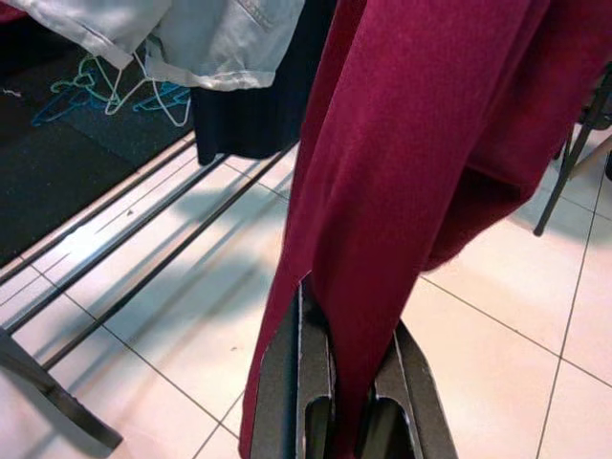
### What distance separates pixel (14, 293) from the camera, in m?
~0.839 meters

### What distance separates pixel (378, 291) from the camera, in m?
~0.067 meters

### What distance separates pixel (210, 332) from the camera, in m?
~0.841 meters

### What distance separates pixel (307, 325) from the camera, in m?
~0.071 meters

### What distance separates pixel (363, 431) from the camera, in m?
~0.068 meters

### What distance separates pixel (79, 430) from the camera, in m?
~0.701 meters

